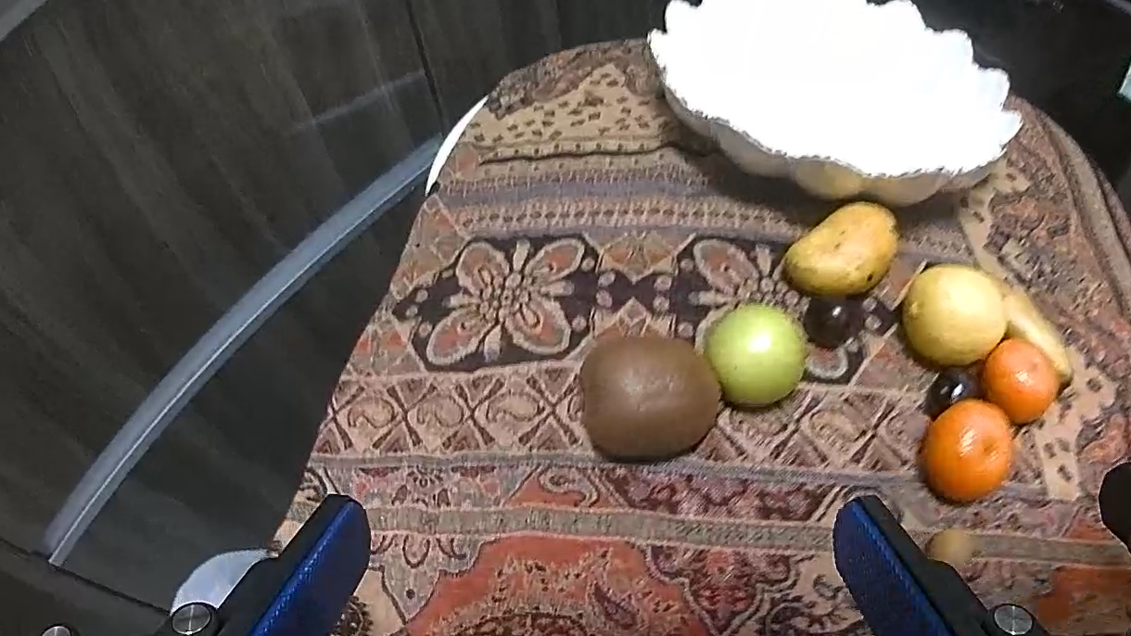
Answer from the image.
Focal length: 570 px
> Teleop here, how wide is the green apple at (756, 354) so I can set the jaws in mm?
47
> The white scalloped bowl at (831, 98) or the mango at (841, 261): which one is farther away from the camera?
white scalloped bowl
